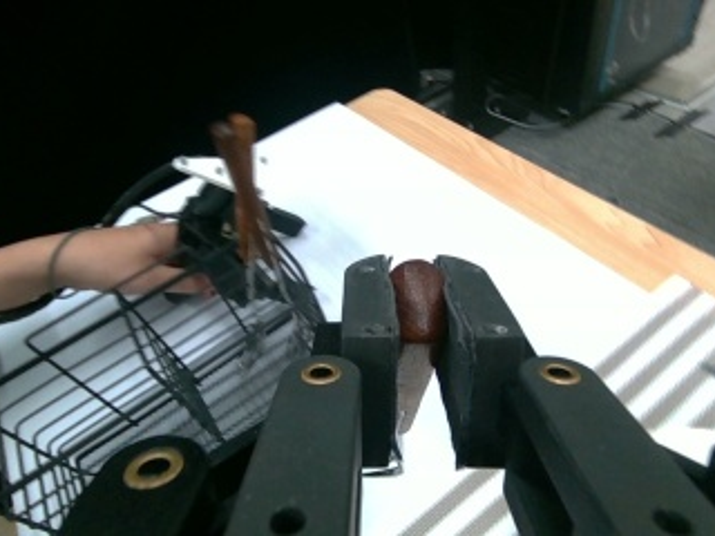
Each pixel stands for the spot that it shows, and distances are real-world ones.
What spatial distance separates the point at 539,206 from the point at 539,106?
1.27 m

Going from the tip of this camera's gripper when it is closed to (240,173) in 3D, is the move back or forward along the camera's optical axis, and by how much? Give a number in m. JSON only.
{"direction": "forward", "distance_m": 0.151}

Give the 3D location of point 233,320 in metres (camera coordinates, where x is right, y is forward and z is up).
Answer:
(-0.117, 0.461, -0.049)

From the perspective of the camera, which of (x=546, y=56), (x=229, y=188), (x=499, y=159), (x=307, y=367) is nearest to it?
(x=307, y=367)

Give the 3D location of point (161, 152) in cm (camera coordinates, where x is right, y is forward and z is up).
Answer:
(-48.5, 121.6, 28.6)

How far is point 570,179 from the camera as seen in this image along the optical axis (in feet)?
4.72

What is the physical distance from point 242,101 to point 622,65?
4.067ft

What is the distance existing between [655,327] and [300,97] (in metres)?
1.21

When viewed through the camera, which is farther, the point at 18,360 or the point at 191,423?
the point at 18,360

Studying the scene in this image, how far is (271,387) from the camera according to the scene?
402 millimetres

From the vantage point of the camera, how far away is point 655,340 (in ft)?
1.19

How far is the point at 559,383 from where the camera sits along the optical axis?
0.220 feet

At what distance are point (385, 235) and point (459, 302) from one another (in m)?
0.41

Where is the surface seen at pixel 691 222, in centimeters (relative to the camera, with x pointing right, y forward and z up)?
(88.6, 125.2, 12.2)

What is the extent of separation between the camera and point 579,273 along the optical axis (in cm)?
41.8

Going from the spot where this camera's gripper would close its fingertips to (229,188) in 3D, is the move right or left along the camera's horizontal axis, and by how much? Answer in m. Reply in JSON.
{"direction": "left", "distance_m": 0.114}

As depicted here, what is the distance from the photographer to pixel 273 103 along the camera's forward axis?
4.392ft

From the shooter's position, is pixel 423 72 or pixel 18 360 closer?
pixel 18 360

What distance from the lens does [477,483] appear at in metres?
0.32

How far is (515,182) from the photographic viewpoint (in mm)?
542

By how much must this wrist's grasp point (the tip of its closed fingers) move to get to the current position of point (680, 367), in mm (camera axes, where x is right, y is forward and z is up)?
(224, 234, -64)

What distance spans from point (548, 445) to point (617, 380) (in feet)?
1.12

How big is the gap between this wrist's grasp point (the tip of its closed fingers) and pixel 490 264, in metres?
0.35

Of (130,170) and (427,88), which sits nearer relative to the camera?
(130,170)

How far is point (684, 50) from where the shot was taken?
1.76m

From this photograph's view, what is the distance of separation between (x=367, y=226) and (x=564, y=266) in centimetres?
19.6

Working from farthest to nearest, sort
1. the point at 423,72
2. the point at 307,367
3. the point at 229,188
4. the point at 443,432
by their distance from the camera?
1. the point at 423,72
2. the point at 229,188
3. the point at 443,432
4. the point at 307,367
